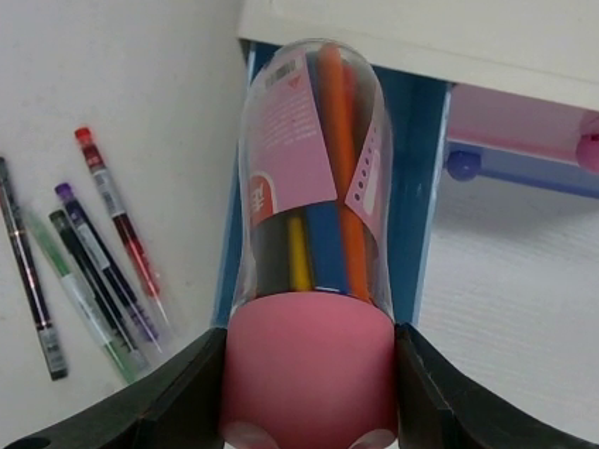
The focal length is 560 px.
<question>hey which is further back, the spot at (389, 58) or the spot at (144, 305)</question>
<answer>the spot at (144, 305)</answer>
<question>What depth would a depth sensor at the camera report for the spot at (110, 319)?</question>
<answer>342mm</answer>
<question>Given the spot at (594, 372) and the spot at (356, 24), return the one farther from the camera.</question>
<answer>the spot at (594, 372)</answer>
